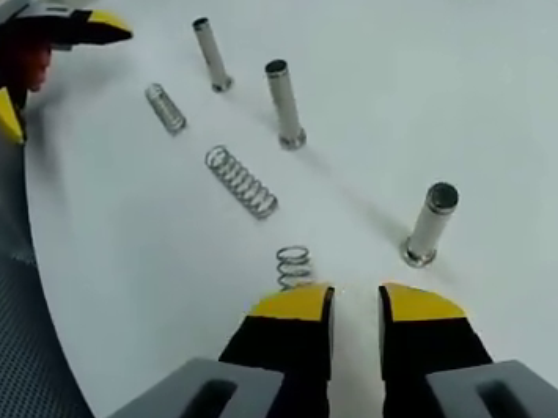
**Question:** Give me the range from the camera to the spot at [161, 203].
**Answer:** It's about 7.8 inches away.

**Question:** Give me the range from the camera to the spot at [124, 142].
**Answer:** It's about 9.2 inches away.

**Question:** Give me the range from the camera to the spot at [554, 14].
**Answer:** It's about 8.8 inches away.

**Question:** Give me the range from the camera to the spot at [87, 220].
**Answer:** It's about 8.0 inches away.

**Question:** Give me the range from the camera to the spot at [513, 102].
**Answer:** It's about 7.1 inches away.

